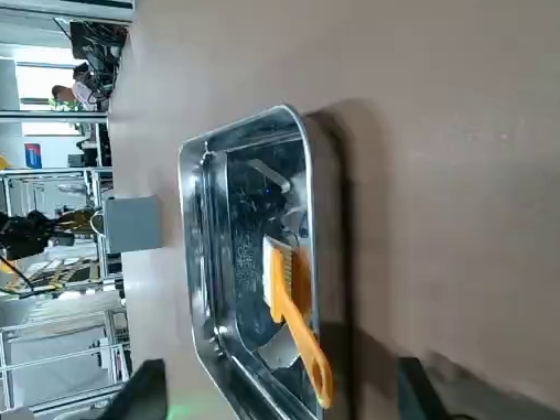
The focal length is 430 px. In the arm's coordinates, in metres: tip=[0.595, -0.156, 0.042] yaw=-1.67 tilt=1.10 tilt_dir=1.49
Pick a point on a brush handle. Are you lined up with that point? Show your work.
Brush handle: pixel (303, 332)
Spot straight below the gripper: (385, 338)
Error right in the picture ≈ -0.027 m
Error up in the picture ≈ -0.003 m
Picture right, in the arm's axes = (cos(yaw), sin(yaw)) = (cos(-1.67), sin(-1.67)) = (-0.099, -0.995)
Picture up, in the arm's axes = (-sin(yaw), cos(yaw)) = (0.995, -0.099)
Move = error right × picture right + error up × picture up = -0.027 × (-0.099, -0.995) + (-0.003) × (0.995, -0.099) = (0.000, 0.027) m
New position = tip + move = (0.595, -0.156) + (0.000, 0.027) = (0.595, -0.129) m
Length of the move = √(0.000² + 0.027²) = 0.027 m
Lined up (within 0.02 m)? 0.027 ≥ 0.02, so no
